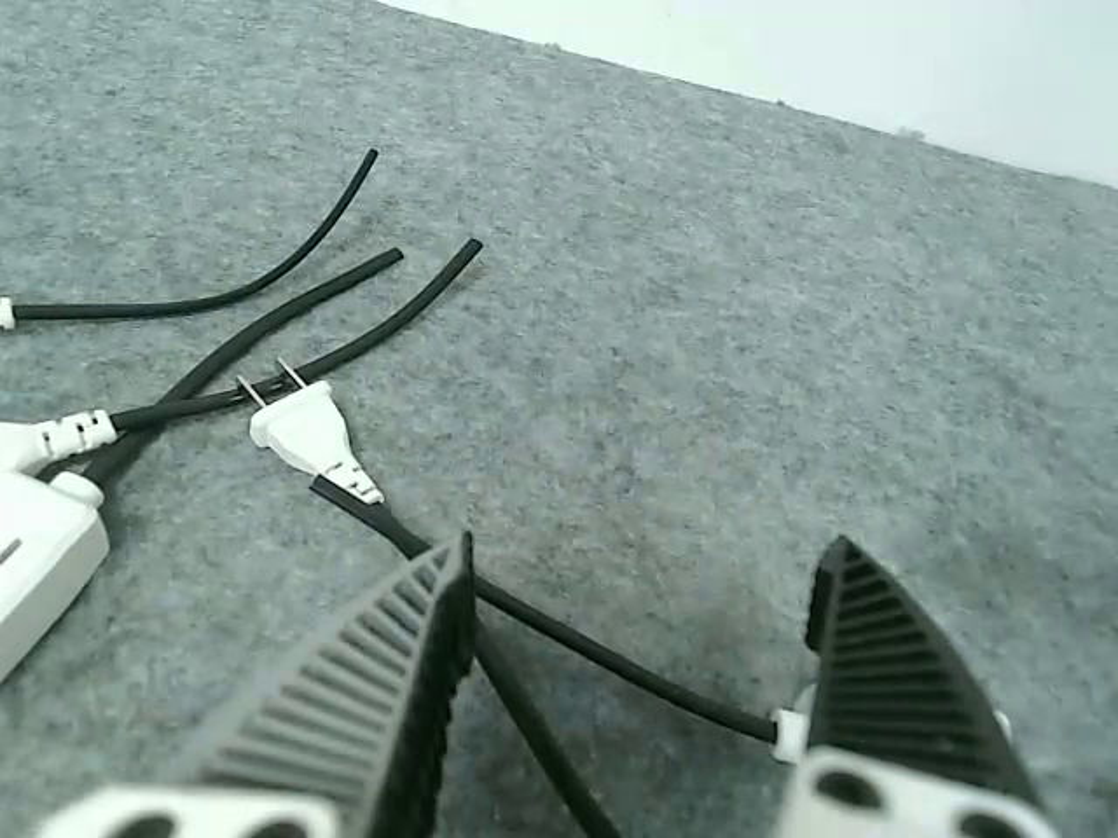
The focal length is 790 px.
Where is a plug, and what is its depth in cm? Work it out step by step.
Pixel: (301, 426)
Endpoints: (278, 455), (344, 422)
Size in pixels = √((344 − 278)² + (455 − 422)²) = 74 px
Actual size ≈ 1.7 cm
Distance from the camera = focal length × actual size / size in pixels = 790 × 1.7 / 74 = 18.1 cm
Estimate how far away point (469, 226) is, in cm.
25.0
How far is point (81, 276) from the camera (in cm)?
20.6
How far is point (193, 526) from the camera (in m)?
0.174
